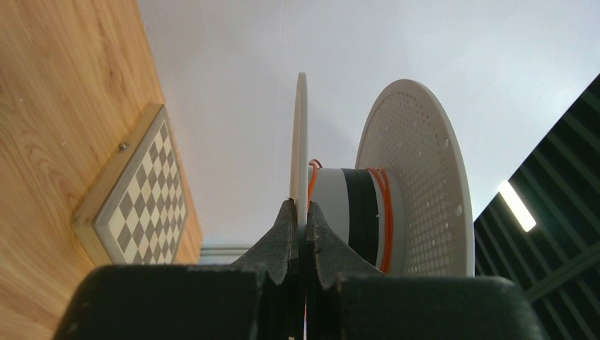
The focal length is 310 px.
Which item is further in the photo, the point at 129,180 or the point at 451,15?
the point at 451,15

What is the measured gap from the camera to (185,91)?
24.20 inches

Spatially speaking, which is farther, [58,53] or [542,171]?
[542,171]

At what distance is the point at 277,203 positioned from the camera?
2.990ft

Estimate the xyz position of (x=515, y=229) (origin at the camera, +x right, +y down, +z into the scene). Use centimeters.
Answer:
(167.3, 44.8, 241.4)

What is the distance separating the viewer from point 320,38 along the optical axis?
558mm

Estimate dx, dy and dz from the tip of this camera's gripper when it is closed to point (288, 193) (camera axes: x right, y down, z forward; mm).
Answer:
(-48, 42, 723)

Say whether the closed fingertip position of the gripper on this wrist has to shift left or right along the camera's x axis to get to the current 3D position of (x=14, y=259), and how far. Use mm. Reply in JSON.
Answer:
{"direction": "left", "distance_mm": 250}

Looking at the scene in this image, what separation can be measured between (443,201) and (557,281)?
8.643 ft

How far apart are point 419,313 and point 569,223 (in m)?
2.678

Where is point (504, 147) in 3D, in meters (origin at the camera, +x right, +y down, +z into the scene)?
(0.536, -0.068, 0.817)

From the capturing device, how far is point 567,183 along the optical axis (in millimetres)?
2071

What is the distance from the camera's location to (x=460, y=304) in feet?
0.107

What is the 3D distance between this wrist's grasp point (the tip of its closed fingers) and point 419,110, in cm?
7.8

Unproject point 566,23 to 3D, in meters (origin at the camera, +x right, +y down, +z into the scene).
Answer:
(0.498, -0.286, 0.579)

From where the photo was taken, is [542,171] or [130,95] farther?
[542,171]

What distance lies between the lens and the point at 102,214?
352mm

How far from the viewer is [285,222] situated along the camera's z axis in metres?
0.112

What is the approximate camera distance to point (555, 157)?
7.124ft

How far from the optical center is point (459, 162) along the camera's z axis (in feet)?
0.399

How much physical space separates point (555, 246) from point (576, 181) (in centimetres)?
46.5

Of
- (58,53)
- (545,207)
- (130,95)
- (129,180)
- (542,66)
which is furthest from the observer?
(545,207)

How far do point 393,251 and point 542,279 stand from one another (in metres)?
2.671

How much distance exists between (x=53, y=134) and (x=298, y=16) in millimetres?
402

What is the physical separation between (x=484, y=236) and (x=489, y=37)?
8.572 ft

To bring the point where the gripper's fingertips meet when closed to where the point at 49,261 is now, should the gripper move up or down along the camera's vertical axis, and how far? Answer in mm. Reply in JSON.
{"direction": "down", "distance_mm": 72}

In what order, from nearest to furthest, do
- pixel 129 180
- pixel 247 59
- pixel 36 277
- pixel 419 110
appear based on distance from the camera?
pixel 419 110, pixel 36 277, pixel 129 180, pixel 247 59
